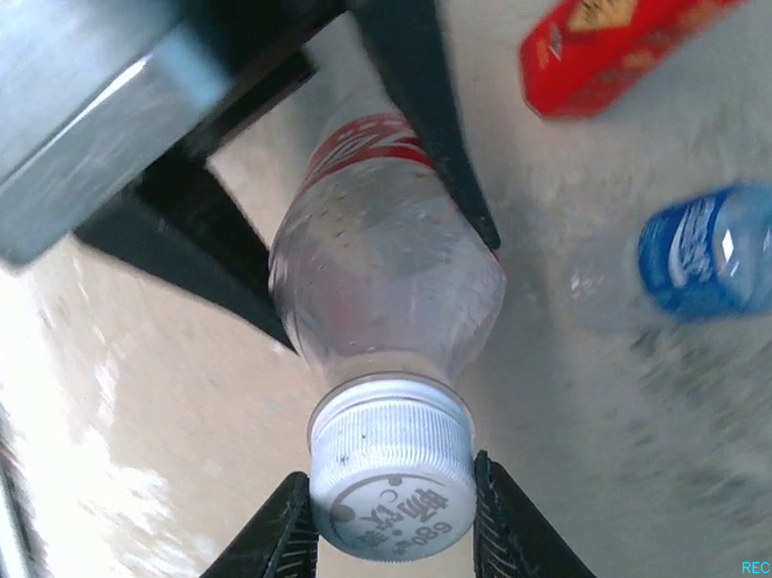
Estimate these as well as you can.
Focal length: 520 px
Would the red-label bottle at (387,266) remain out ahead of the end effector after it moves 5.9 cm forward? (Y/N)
N
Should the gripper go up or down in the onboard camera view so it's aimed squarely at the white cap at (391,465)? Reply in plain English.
In image space, the end effector points at the white cap at (391,465) after moving up.
